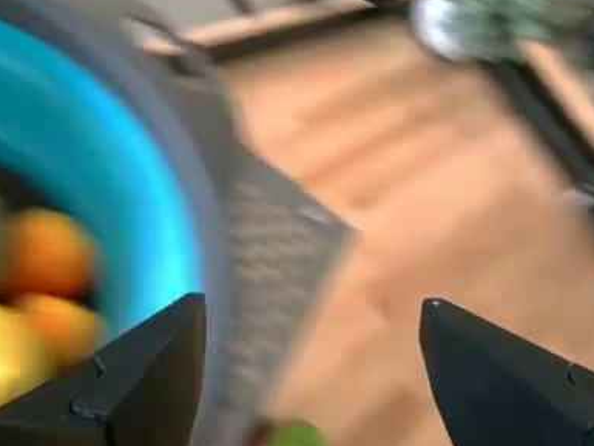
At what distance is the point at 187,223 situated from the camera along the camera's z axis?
0.159m

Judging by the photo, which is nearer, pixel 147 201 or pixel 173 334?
pixel 173 334

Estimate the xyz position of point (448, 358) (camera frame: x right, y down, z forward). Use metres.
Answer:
(0.028, 0.025, 0.093)

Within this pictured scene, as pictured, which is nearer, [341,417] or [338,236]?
[338,236]

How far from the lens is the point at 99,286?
182 mm

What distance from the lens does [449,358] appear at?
92 mm

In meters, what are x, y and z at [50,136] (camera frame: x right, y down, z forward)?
(-0.091, -0.032, 0.180)

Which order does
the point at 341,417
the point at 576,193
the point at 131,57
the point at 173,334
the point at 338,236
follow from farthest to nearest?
the point at 576,193 > the point at 341,417 > the point at 338,236 > the point at 131,57 > the point at 173,334

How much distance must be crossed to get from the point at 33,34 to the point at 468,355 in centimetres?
16.3

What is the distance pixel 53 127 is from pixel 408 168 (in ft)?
1.329

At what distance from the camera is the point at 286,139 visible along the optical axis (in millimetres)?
469

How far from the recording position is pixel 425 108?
58.3cm

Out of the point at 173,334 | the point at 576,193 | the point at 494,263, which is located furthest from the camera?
the point at 576,193

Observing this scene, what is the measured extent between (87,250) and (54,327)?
0.102 feet

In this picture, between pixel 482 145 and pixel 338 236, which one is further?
pixel 482 145

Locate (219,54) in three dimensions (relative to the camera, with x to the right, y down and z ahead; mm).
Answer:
(-72, -155, 463)

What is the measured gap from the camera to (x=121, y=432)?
59mm

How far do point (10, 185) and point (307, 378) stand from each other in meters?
0.261

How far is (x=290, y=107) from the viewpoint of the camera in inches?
19.26

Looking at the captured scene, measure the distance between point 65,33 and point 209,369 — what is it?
115 millimetres

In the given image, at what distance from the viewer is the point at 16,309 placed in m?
0.167

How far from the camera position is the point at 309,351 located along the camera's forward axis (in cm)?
39.0

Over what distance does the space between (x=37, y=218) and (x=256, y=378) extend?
112 mm
